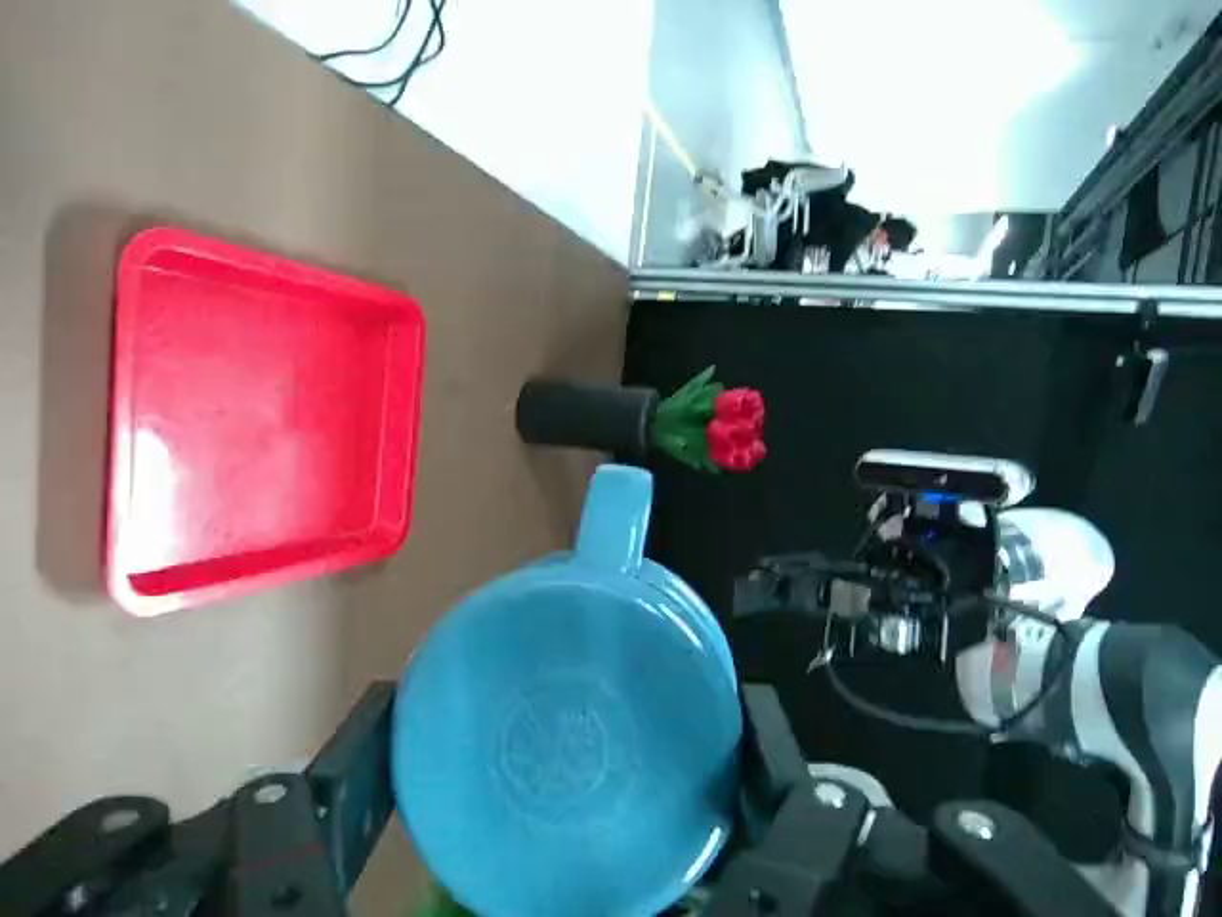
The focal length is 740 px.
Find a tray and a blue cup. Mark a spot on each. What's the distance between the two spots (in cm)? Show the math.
Tray: pixel (270, 371), depth ≈ 61.7 cm
Blue cup: pixel (569, 717), depth ≈ 12.5 cm
Difference across the image ≈ 30.6 cm
Depth difference = 61.7 − 12.5 = 49.2 cm
Total distance = √(difference across the image² + depth difference²) = √(30.6² + 49.2²) = 57.9 cm
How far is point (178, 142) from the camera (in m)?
0.51
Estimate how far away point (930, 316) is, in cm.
123.7
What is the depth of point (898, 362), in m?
1.26
